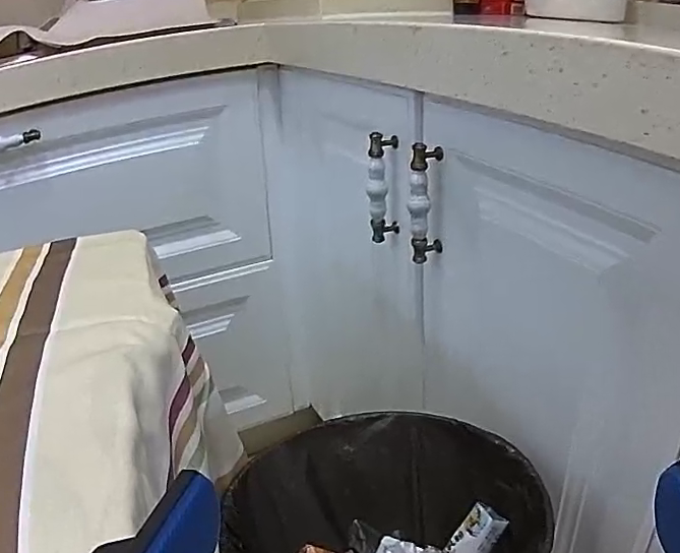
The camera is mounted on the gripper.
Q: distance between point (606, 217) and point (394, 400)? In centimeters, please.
~46 centimeters

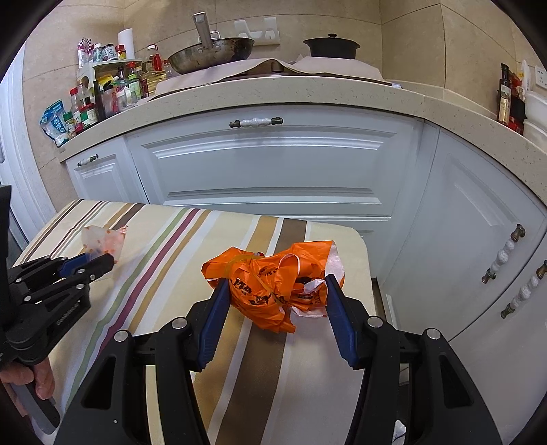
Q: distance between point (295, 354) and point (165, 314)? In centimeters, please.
~12 centimeters

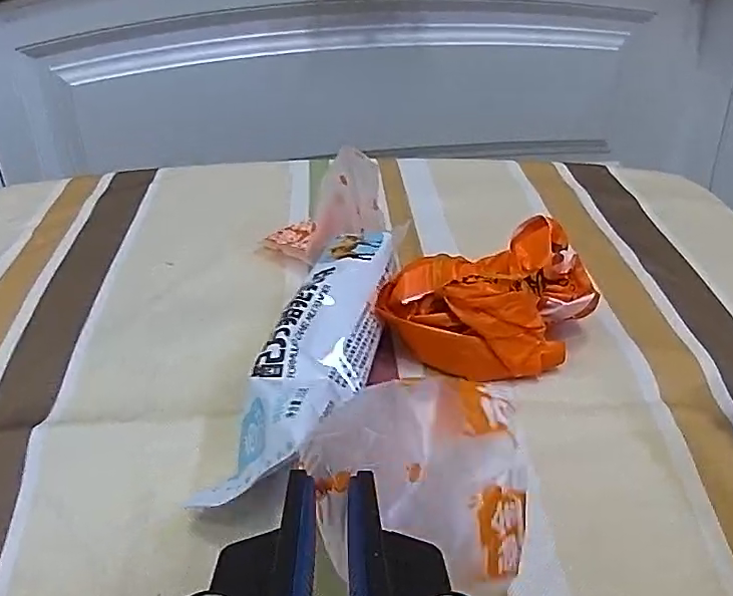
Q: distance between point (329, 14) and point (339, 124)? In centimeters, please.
~11 centimeters

